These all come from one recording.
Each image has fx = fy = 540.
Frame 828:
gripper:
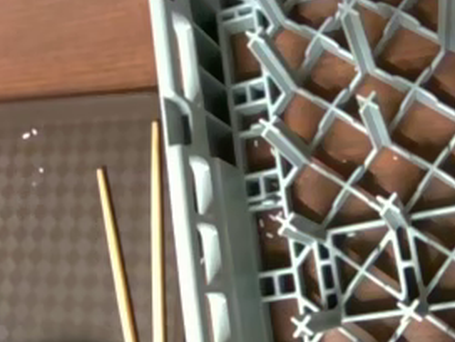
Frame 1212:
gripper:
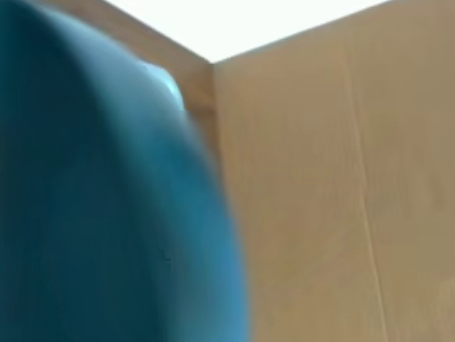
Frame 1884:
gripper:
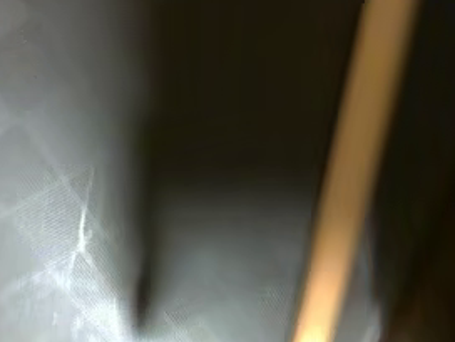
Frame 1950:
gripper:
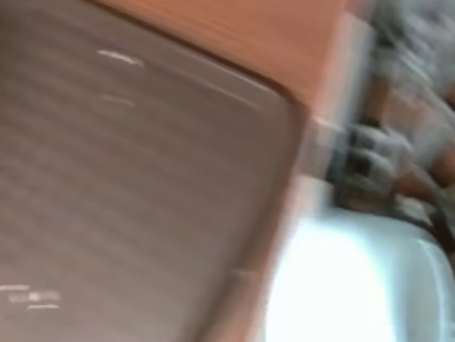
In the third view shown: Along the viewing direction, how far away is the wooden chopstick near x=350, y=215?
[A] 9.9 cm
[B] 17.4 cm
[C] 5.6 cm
A
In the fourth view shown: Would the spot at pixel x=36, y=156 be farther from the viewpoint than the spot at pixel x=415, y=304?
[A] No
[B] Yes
B
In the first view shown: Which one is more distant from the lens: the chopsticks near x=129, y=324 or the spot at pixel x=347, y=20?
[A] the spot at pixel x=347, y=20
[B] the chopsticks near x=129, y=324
B
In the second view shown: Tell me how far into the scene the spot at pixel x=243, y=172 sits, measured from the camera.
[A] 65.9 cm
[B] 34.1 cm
A
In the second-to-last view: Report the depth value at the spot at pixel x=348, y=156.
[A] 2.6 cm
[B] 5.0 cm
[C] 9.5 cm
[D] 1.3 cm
C
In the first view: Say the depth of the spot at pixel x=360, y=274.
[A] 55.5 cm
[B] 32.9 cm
B
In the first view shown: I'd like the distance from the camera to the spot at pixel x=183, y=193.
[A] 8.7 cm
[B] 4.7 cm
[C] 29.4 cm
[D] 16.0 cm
C
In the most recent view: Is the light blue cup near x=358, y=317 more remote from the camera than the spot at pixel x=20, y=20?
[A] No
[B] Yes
A
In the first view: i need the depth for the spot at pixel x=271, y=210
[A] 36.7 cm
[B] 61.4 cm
A
